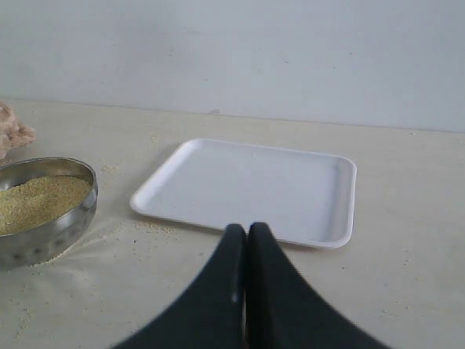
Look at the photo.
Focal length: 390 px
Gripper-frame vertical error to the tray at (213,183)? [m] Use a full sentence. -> For the arm to point straight at the tray at (213,183), its up/down shift in gripper coordinates is 0.156 meters down.
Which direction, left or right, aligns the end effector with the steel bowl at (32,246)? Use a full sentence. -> From the hand's current position, the steel bowl at (32,246) is to the left.
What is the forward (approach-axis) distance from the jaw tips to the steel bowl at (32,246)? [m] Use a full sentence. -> The approach-axis offset between the TCP and the steel bowl at (32,246) is 0.201 meters.
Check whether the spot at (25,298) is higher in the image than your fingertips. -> No.
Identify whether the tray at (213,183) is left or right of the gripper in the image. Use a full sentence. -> In this image, the tray at (213,183) sits on the gripper's left.
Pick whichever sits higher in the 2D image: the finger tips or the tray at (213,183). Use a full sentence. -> In the 2D image, the tray at (213,183) appears higher than the finger tips.
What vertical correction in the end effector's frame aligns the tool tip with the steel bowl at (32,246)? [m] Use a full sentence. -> For the arm to point straight at the steel bowl at (32,246), its up/down shift in the gripper frame is 0.135 meters down.
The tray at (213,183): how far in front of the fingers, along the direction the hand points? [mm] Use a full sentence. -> Along where the gripper points, the separation between its tips and the tray at (213,183) is 371 millimeters.
